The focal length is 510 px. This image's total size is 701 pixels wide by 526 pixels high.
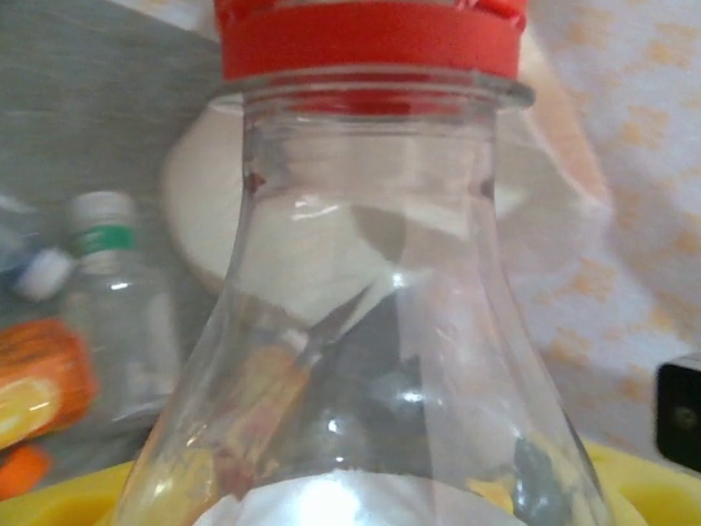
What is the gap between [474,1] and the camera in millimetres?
51

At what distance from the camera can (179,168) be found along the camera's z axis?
410 millimetres

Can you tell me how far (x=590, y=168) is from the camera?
1.330 feet

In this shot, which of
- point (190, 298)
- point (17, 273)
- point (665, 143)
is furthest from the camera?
point (665, 143)

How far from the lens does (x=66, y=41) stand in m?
0.443

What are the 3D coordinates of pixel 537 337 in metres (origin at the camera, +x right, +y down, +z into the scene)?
(0.249, 0.098, 0.667)

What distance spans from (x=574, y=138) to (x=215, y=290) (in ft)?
1.103

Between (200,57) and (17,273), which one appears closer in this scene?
(17,273)

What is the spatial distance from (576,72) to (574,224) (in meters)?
0.377

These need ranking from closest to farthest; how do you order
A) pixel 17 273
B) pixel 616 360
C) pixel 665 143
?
1. pixel 17 273
2. pixel 665 143
3. pixel 616 360

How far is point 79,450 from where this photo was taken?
0.317m

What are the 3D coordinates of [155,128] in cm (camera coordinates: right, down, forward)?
(-18.4, -12.7, 48.0)

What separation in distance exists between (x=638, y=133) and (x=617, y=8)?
0.496 ft

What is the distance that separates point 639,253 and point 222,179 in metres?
0.493

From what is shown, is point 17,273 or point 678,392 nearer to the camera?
point 678,392

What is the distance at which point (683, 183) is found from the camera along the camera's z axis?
1.859 ft

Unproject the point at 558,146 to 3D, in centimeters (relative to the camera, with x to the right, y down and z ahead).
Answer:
(18.0, -10.1, 43.7)

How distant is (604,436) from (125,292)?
58.6 centimetres

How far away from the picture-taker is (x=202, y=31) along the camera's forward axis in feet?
1.941

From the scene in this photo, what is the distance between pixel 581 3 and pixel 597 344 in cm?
42.2

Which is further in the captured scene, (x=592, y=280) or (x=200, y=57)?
(x=592, y=280)

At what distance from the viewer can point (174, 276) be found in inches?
16.79

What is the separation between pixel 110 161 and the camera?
1.398 ft
